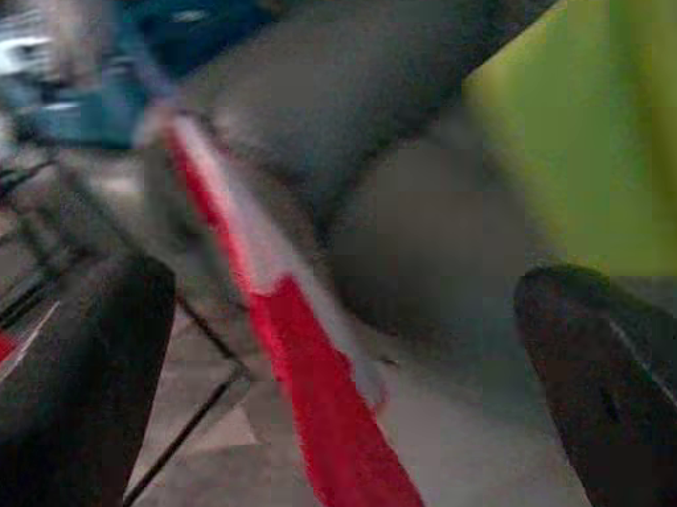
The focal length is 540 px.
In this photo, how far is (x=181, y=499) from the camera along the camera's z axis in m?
0.892

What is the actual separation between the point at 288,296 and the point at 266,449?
25.11 inches

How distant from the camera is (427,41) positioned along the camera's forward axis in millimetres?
819

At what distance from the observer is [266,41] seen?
0.827 m

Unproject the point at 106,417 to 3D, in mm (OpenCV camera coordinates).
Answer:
(-30, 21, 67)

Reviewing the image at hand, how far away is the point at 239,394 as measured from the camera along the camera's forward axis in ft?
3.380

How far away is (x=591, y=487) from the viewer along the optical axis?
3.34 inches

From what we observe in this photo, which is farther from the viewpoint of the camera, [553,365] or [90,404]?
[553,365]

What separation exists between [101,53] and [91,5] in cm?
8.6

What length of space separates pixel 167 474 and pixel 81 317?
0.984 meters

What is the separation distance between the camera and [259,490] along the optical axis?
2.869 ft

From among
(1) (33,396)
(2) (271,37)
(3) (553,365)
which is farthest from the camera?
(2) (271,37)

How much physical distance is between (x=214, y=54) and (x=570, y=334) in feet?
3.305

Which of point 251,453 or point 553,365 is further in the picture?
point 251,453

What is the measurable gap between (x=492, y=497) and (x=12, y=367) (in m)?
0.857

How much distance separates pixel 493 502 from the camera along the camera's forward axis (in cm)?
79.2

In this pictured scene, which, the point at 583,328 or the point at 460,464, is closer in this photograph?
the point at 583,328

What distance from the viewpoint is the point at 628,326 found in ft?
0.230

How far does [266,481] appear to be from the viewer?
2.899 ft

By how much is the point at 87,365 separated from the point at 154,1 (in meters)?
0.977

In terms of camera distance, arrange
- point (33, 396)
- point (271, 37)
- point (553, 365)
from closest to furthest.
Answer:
point (33, 396)
point (553, 365)
point (271, 37)

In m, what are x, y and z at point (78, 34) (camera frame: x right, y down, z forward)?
(-0.462, -0.390, 0.925)

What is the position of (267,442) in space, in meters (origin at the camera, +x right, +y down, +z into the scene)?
(-0.125, 0.335, 0.936)
